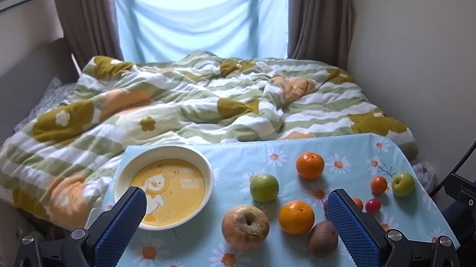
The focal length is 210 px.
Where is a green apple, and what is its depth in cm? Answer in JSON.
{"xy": [264, 188], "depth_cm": 35.0}
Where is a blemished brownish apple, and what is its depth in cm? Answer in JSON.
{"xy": [245, 227], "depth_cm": 27.4}
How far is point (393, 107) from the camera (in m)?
0.919
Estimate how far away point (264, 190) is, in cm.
35.0
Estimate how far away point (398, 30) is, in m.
0.770
